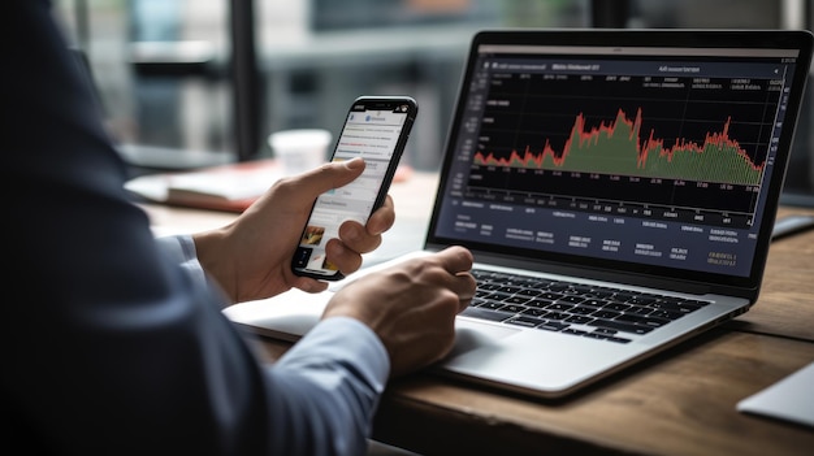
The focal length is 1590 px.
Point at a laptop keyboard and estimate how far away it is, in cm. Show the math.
Position in the image: (574, 305)
Edge pixels: (475, 298), (709, 303)
Size in the image = √((709 - 475)² + (303 - 298)²) = 234 px
Actual size ≈ 17.2 cm
Distance from the camera = focal length · actual size / size in the image = 1590 · 17.2 / 234 = 116.9 cm
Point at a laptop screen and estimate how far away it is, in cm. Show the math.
Position in the image: (623, 148)
Edge pixels: (444, 164), (792, 133)
Size in the image = √((792 - 444)² + (164 - 133)²) = 349 px
Actual size ≈ 27.9 cm
Distance from the camera = focal length · actual size / size in the image = 1590 · 27.9 / 349 = 127.1 cm
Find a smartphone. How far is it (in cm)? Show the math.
Position in the image: (369, 189)
Edge pixels: (306, 276), (398, 96)
Size in the image = √((398 - 306)² + (276 - 96)²) = 202 px
Actual size ≈ 15.8 cm
Distance from the camera = focal length · actual size / size in the image = 1590 · 15.8 / 202 = 124.4 cm
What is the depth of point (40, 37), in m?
0.87
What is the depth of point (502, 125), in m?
1.33
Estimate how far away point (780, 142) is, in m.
1.20
